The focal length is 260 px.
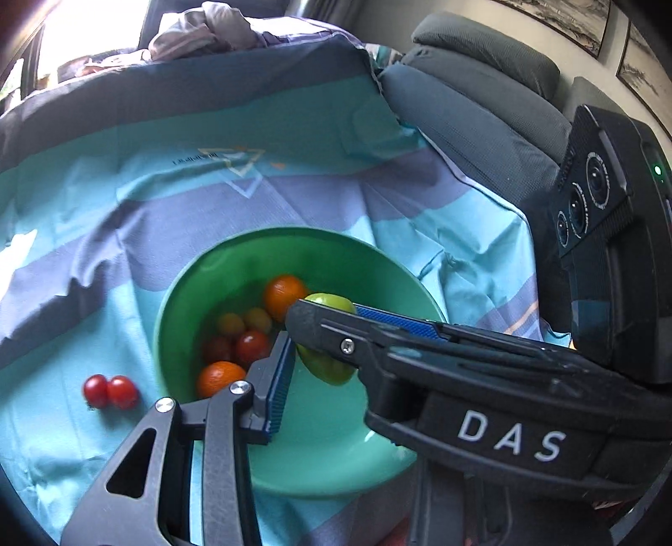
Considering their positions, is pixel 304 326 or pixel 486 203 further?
pixel 486 203

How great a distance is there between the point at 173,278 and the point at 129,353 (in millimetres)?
98

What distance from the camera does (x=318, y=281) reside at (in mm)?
249

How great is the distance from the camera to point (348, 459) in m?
0.149

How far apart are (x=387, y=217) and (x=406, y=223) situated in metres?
0.041

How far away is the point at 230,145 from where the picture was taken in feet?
1.434

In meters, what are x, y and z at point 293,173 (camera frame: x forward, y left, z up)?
(0.441, 0.079, 0.185)

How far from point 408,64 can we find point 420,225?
67.3 cm

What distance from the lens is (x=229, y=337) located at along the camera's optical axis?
0.190 m

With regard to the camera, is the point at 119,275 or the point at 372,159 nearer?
the point at 119,275

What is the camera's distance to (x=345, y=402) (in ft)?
0.644

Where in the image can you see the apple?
[328,365]

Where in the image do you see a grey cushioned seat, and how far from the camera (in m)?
[485, 102], 0.537 m

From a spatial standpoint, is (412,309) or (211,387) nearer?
(211,387)

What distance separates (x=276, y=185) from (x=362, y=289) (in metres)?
0.250

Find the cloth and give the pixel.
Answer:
(209, 189)

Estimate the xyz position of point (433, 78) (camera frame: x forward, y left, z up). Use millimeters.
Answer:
(590, -301, 615)

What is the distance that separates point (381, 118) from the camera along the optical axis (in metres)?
0.524

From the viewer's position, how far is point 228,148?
0.431m

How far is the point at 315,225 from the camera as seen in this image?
13.81 inches

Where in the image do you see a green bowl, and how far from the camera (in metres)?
[235,269], 0.205 metres
